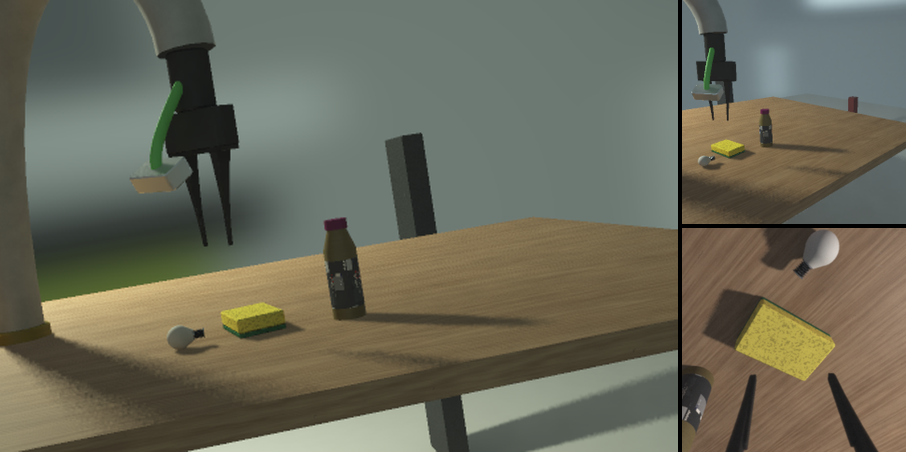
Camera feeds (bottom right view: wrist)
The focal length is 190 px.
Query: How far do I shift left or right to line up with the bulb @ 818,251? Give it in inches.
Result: right: 1.1 in
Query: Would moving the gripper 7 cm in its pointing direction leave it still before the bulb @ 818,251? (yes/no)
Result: yes
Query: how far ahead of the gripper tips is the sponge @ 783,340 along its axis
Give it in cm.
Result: approx. 9.7 cm
